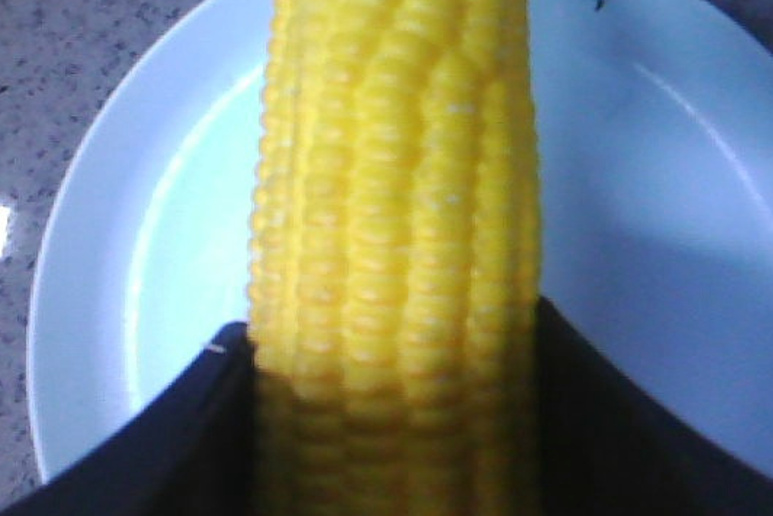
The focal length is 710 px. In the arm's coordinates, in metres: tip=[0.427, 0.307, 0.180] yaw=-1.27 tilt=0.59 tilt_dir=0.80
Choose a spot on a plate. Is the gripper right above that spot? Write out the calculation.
Plate: at (696, 175)
Going straight down, the gripper lands at: (398, 372)
Gap right in the picture ≈ 0.051 m
Gap up in the picture ≈ 0.036 m
Picture right, in the arm's axes = (cos(yaw), sin(yaw)) = (cos(-1.27), sin(-1.27)) = (0.296, -0.955)
Picture up, in the arm's axes = (-sin(yaw), cos(yaw)) = (0.955, 0.296)
Move = gap right * picture right + gap up * picture up = 0.051 * (0.296, -0.955) + 0.036 * (0.955, 0.296) = (0.049, -0.038) m
New position = tip + move = (0.427, 0.307) + (0.049, -0.038) = (0.476, 0.269) m
Length of the move = sqrt(0.049^2 + (-0.038)^2) = 0.062 m
Lined up (within 0.02 m)? 0.062 >= 0.02, so no
